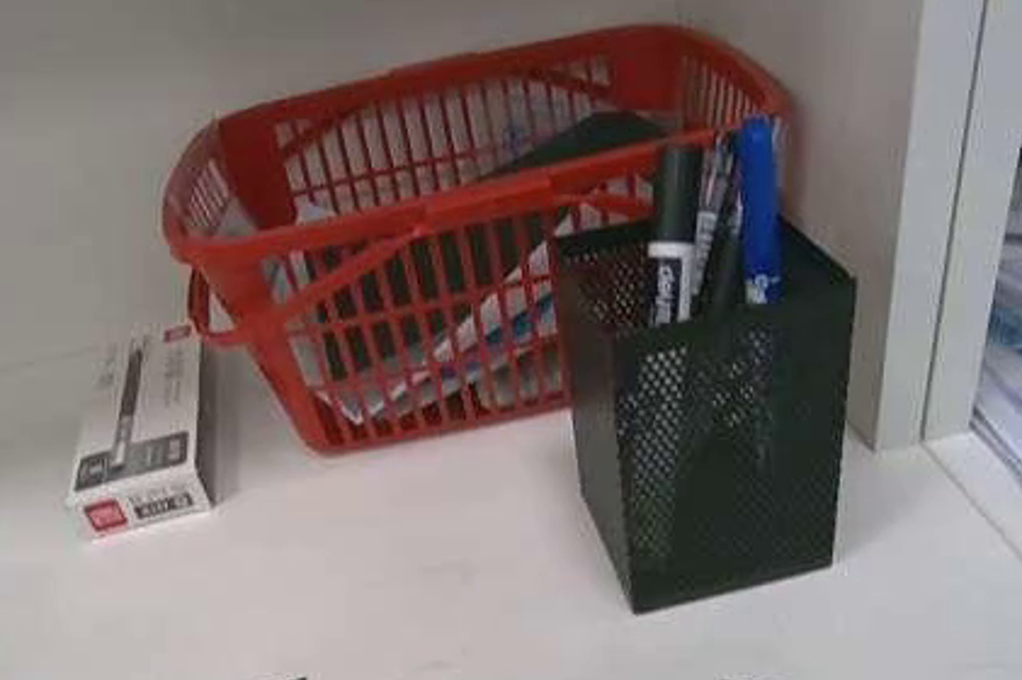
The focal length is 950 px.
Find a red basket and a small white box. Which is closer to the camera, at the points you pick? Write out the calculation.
Red basket: pixel (430, 212), depth ~ 33.5 cm
Small white box: pixel (142, 431), depth ~ 43.5 cm
Comparison: 33.5 < 43.5
Answer: red basket
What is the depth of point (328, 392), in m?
0.40
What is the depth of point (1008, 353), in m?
0.37
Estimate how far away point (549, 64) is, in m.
0.49
